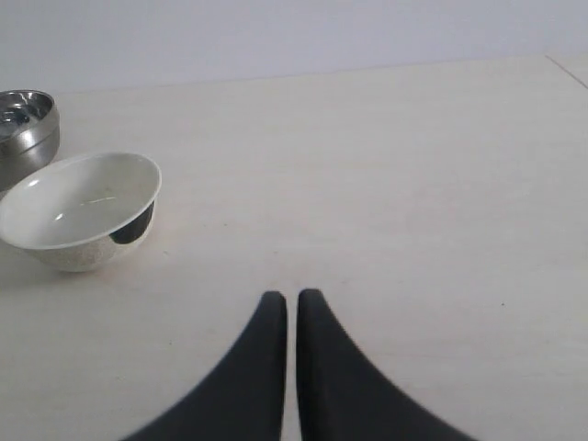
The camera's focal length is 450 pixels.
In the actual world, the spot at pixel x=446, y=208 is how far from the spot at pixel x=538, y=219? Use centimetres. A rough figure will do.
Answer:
Roughly 7 cm.
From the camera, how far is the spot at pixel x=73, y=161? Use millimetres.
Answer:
Approximately 403 mm.
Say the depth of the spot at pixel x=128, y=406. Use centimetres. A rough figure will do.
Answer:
That's 28 cm.
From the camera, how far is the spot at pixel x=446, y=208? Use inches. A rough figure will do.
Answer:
About 16 in from the camera.
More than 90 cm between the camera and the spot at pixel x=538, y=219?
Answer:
no
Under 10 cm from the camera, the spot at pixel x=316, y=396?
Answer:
yes
